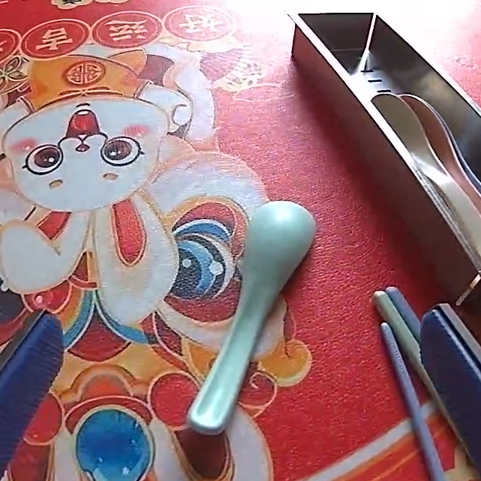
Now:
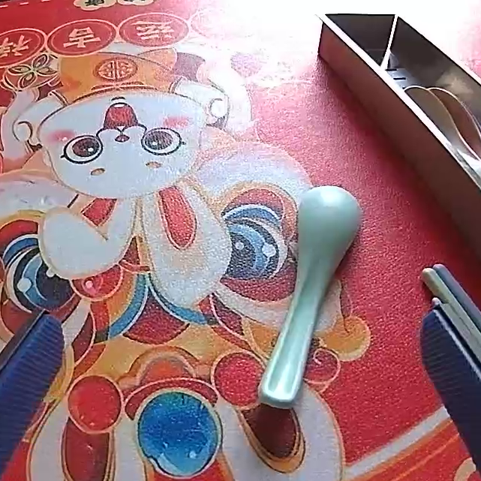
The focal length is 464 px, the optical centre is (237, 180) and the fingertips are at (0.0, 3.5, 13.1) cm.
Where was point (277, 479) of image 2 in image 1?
out of view
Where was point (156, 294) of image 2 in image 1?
[101, 311]
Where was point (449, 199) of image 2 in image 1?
[410, 218]
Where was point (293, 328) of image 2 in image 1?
[229, 352]
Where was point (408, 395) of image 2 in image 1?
[345, 424]
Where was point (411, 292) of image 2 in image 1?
[360, 315]
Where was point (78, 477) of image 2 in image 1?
out of view
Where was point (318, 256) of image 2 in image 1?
[262, 277]
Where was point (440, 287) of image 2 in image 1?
[390, 311]
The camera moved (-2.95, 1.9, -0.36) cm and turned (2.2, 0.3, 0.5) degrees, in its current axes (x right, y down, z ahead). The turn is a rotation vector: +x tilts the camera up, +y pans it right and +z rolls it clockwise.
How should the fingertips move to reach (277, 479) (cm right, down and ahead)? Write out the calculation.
In image 1: out of view, so can't triangulate
Estimated depth ~ 15.8 cm
Right of the camera ~ 1.6 cm
Down from the camera ~ 12.1 cm
From the fingertips = (right, down, depth) - fingertips = (1.6, 12.1, 15.8) - (0.0, 3.5, 13.1) = (1.6, 8.6, 2.7) cm
Between the fingers? no
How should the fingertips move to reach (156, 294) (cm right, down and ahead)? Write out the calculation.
In image 1: (101, 311)
Lens distortion: too large to triangulate
Estimated depth ~ 22.2 cm
Right of the camera ~ -4.0 cm
Down from the camera ~ 5.6 cm
From the fingertips = (right, down, depth) - fingertips = (-4.0, 5.6, 22.2) - (0.0, 3.5, 13.1) = (-4.0, 2.1, 9.1) cm
Between the fingers? no
